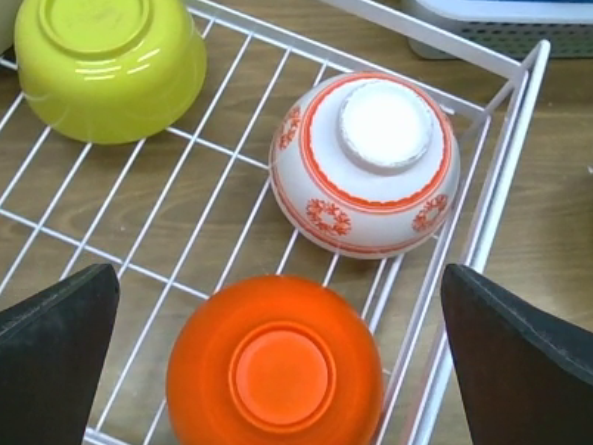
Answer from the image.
If this photo were printed mirror-reversed across a two-page spread, which page would the dish rack at 531,68 be on, right or left? -> Left.
The dish rack at 531,68 should sit in the middle of the final image. Adding canvas is not allowed, only trimming: which side, left or right? -> Left.
